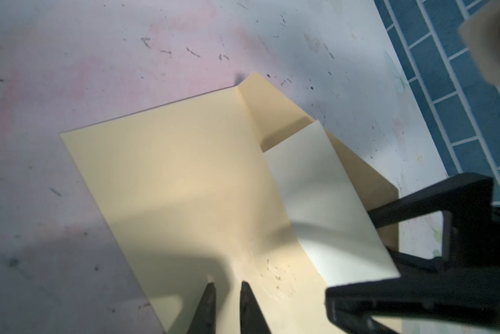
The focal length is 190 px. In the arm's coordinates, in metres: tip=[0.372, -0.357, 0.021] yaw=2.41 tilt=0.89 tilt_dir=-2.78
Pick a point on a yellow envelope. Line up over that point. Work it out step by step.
Yellow envelope: pixel (173, 167)
Where the gripper would land: (216, 287)
Gap right in the image ≈ -0.028 m
Gap up in the image ≈ 0.060 m
Image right, in the arm's axes = (cos(yaw), sin(yaw)) = (cos(2.41), sin(2.41)) = (-0.744, 0.668)
Image up, in the arm's axes = (-sin(yaw), cos(yaw)) = (-0.668, -0.744)
Move = gap right × image right + gap up × image up = -0.028 × (-0.744, 0.668) + 0.060 × (-0.668, -0.744) = (-0.019, -0.063) m
Goal = tip + move = (0.372, -0.357) + (-0.019, -0.063) = (0.353, -0.420) m
Length of the move = √((-0.019)² + (-0.063)²) = 0.066 m
Lined up before the move (within 0.02 m)? 0.066 ≥ 0.02, so no
